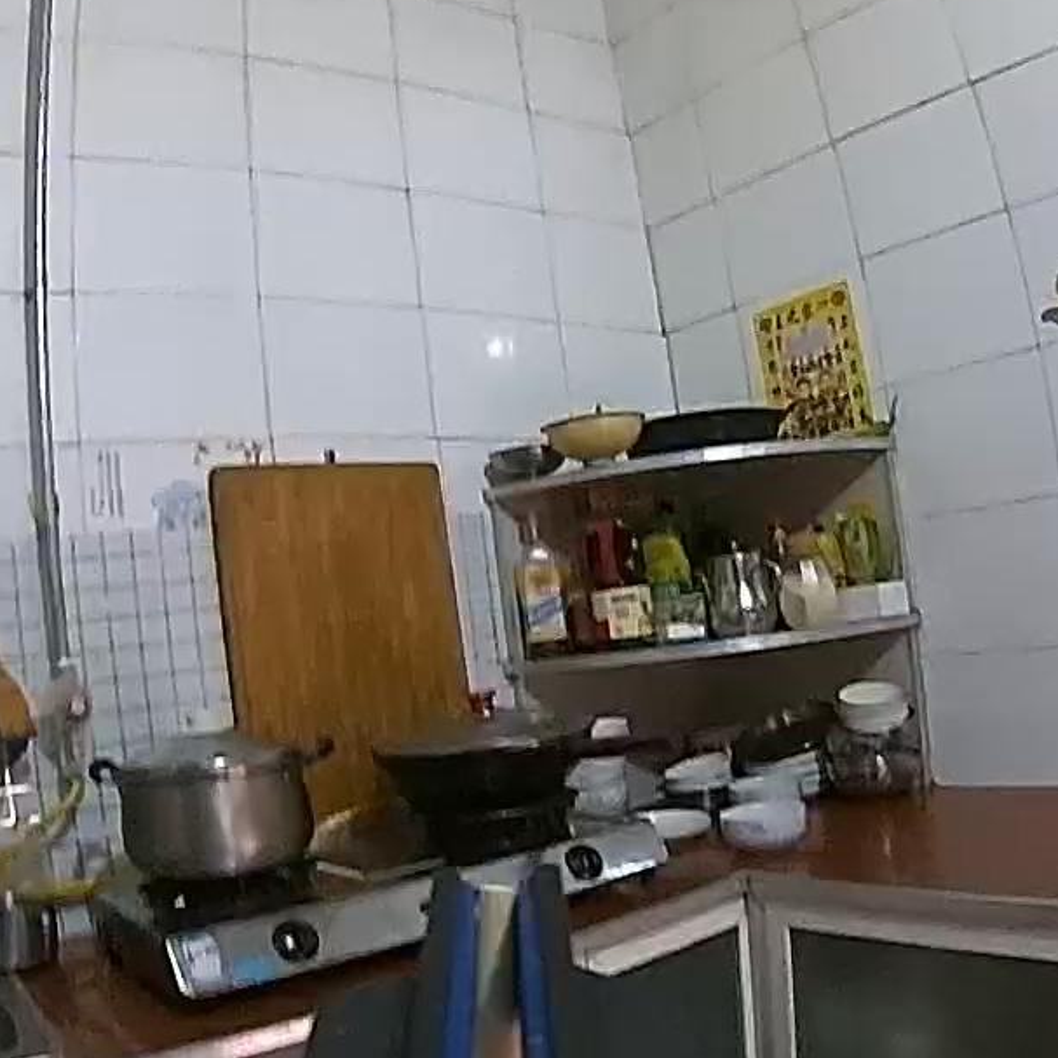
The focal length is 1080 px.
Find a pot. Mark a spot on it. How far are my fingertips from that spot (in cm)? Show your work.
Where the fingertips would meet: pixel (497, 912), depth: about 12.9 cm
Pot: pixel (218, 806), depth: about 123.9 cm
Ahead = object depth - fingertip depth = 123.9 - 12.9 = 111.0 cm
Right of the fingertips: about -32.2 cm
Down from the fingertips: about 18.9 cm
Straight-line distance = sqrt(ahead^2 + right^2 + down^2) = sqrt(111.0^2 + (-32.2)^2 + 18.9^2) = 117.1 cm
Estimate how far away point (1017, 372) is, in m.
1.63
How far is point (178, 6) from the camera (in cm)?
169.8
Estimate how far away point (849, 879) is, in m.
1.34
